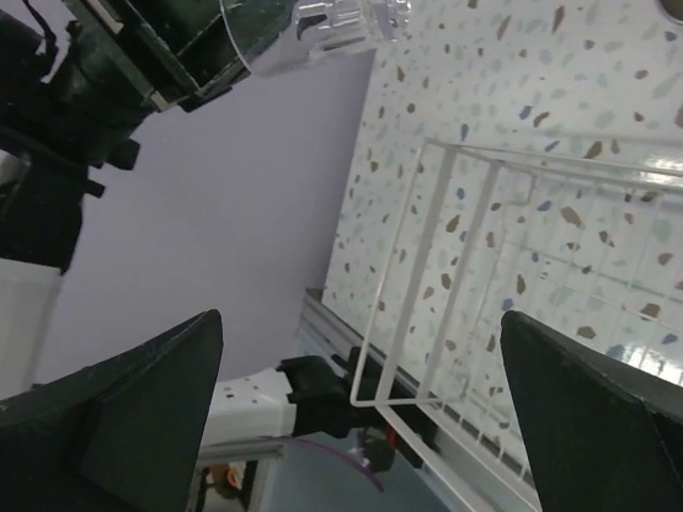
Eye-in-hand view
Question: Pixel (406, 458) is how far from the camera? Measure in centimetres.
Answer: ~57cm

Question: Pixel (627, 440) to pixel (406, 458), how far? Measure in centimetres.
Answer: ~55cm

Question: distance camera pixel (627, 440)
Measure in centimetres.
Answer: ~7cm

Question: camera to pixel (251, 209) longer than camera to pixel (553, 15)?
Answer: yes

Question: Where along the depth axis is pixel (225, 284), counting from the camera? Measure in centimetres.
Answer: ~80cm

Question: Pixel (367, 249) is how far from the camera? Measure in centimetres.
Answer: ~72cm

Question: Estimate, in the real 3D scene, the distance from pixel (553, 15) to pixel (225, 284). Measure in centimetres.
Answer: ~59cm

Question: Could you check if pixel (404, 175) is closer to the camera than 90cm?
Answer: yes

